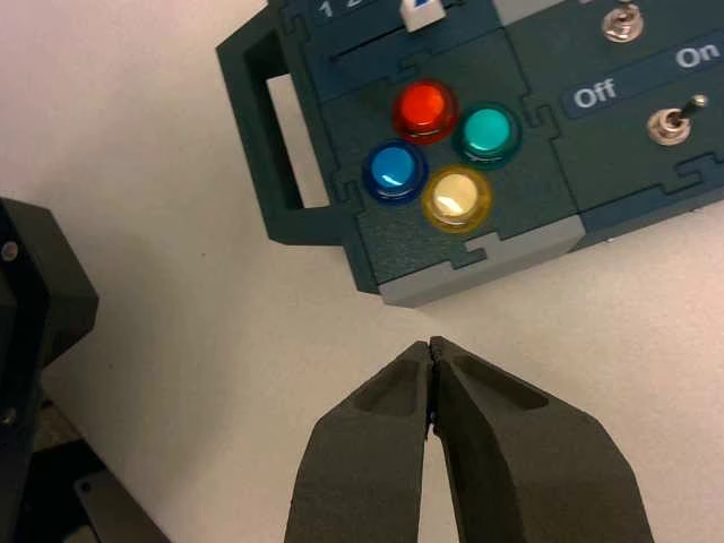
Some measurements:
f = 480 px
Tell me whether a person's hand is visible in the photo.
No, it isn't.
How far from the camera would you say point x=407, y=412 is in centimeters? Tell me briefly.
Roughly 8.7 cm from the viewpoint.
camera to the blue button seen at x=395, y=170 distance pls
Report lengths in centimeters. Answer in a sentence.
It's roughly 22.5 cm from the lens.
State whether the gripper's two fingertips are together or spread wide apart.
The gripper's fingertips are together.
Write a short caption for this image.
Robot gripper near a colorful control panel
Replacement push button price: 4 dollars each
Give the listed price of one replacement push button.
4 dollars
